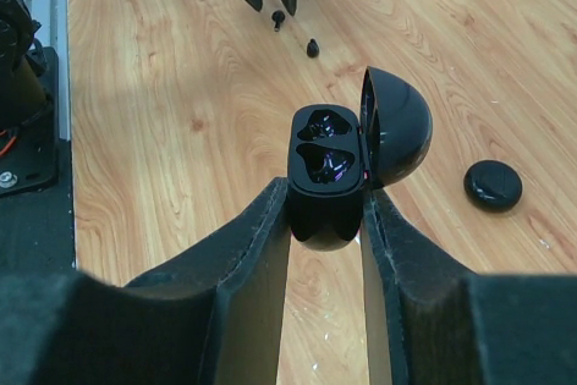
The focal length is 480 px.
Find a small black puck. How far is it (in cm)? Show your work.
Pixel: (493, 183)
Edges: (465, 185), (521, 185)
Span in the image = 521 - 465 = 56 px
True span ≈ 4.7 cm
Depth = focal length * true span / span in the image = 480 * 4.7 / 56 = 40.3 cm
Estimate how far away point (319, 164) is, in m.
0.130
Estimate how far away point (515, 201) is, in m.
0.395
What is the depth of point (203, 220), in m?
0.393
